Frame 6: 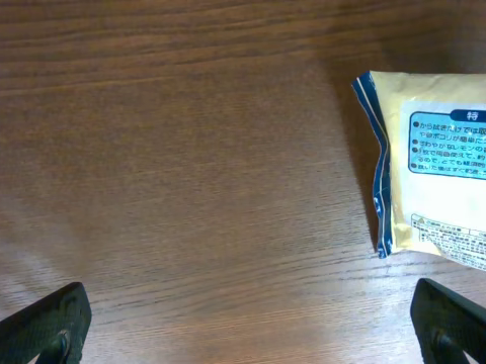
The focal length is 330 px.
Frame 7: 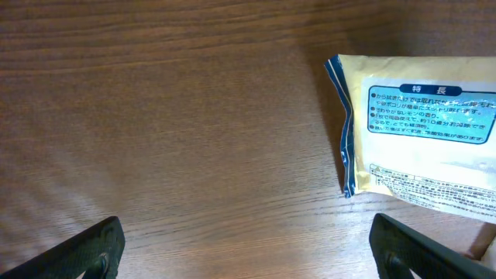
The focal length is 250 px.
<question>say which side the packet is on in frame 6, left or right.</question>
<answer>right</answer>
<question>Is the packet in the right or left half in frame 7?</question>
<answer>right</answer>
